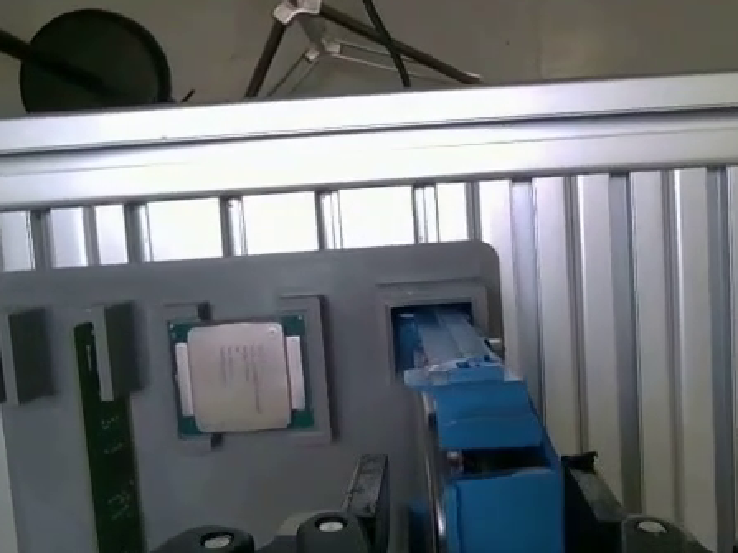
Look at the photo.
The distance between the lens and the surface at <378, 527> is 121 mm.
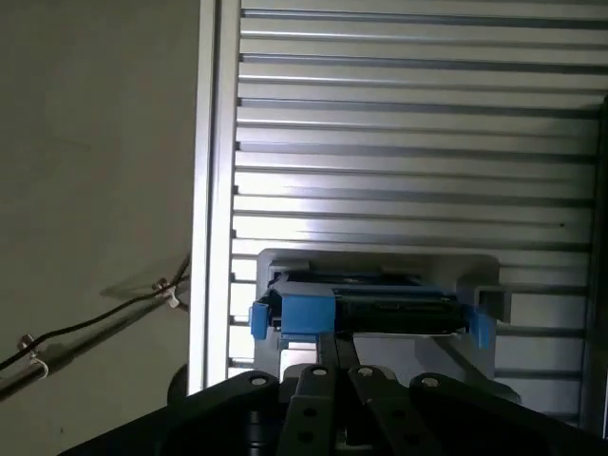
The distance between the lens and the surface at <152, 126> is 1146 mm.
